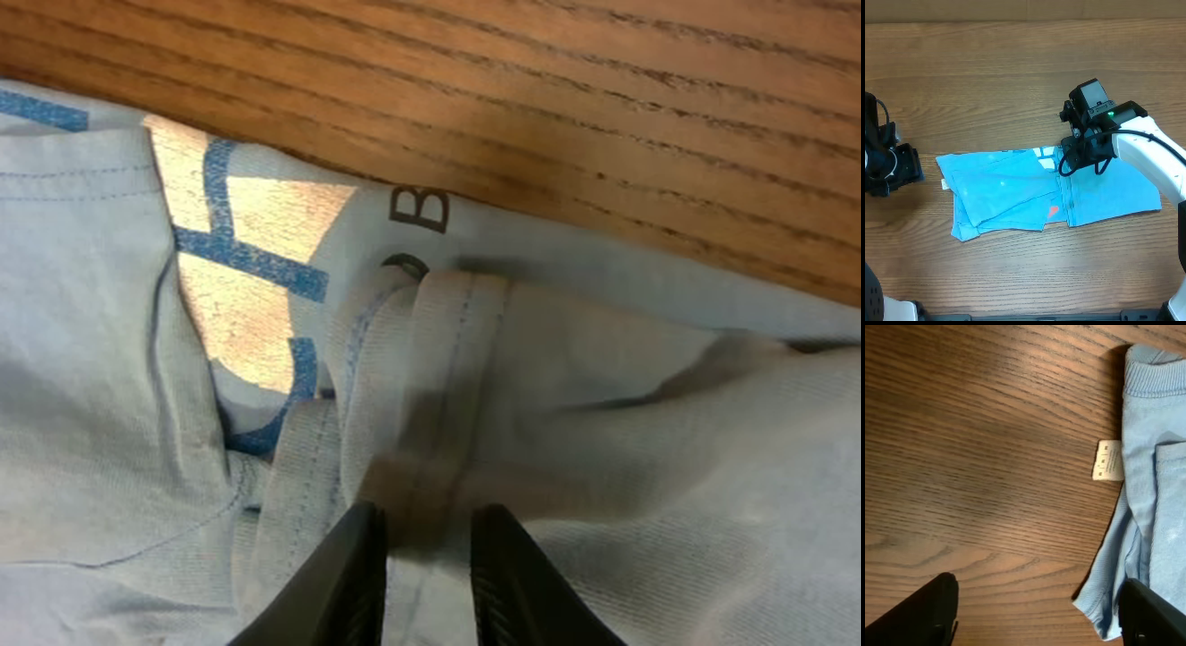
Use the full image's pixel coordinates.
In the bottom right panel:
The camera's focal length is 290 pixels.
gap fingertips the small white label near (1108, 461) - 110 mm.
